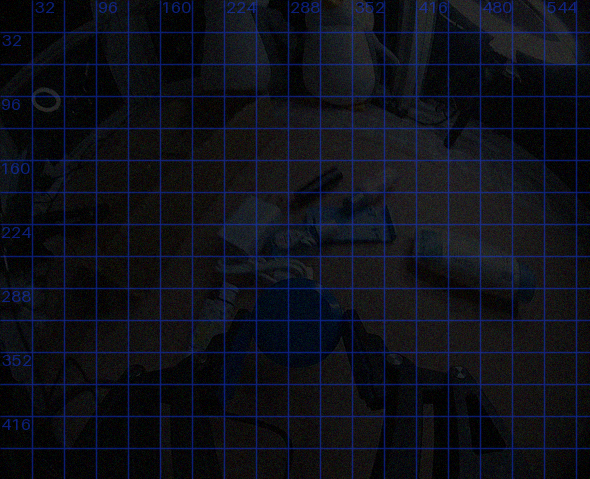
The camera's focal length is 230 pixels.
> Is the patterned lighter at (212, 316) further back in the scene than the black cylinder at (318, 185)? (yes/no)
No
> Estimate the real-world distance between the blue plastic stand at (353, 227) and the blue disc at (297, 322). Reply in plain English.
approx 0.107 metres
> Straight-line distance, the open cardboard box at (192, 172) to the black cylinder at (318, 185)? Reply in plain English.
I'd say 0.114 metres.
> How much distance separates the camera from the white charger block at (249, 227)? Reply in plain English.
Estimated at 0.175 metres.
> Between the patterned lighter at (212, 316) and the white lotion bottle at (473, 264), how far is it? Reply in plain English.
Just about 0.211 metres.
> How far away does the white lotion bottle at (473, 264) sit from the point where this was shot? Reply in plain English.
That's 0.146 metres.
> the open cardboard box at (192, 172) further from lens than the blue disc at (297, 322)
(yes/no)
Yes
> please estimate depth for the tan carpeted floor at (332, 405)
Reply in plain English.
The camera is 0.130 metres from the tan carpeted floor at (332, 405).
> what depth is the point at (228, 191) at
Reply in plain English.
I'd estimate 0.226 metres.
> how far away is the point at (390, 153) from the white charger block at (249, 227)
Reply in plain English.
They're about 0.201 metres apart.
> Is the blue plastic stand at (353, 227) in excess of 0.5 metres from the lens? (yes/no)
No
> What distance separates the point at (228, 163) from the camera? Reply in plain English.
Around 0.210 metres.
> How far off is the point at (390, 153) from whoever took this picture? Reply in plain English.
I'd estimate 0.247 metres.
